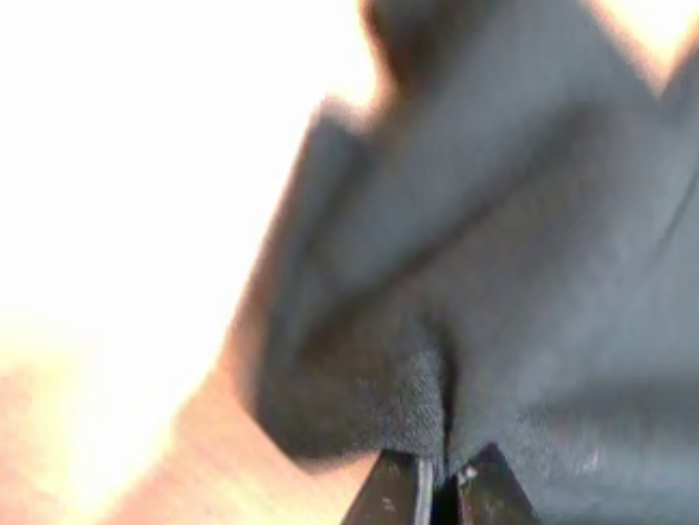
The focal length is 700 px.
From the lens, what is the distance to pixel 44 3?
18.7 centimetres

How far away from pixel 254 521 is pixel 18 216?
0.092 m

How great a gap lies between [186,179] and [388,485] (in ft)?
0.419

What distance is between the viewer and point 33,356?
0.173m

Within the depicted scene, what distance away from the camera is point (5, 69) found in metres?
0.182

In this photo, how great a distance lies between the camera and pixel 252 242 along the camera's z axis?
185 mm

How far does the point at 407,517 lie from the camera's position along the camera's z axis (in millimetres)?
69

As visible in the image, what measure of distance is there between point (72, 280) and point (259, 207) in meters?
0.047

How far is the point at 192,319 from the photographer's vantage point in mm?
182

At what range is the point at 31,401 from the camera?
6.73 inches

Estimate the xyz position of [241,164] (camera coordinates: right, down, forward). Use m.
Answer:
(-0.028, -0.026, 0.189)

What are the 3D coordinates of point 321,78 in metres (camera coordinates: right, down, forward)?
(-0.007, -0.052, 0.197)

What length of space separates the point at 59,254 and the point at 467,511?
137 millimetres

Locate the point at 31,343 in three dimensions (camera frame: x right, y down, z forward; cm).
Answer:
(-7.2, 1.8, 17.3)

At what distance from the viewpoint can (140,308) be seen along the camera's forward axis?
0.180 meters

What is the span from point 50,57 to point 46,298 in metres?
0.061

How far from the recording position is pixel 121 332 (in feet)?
0.584

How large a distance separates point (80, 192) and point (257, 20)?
65 millimetres
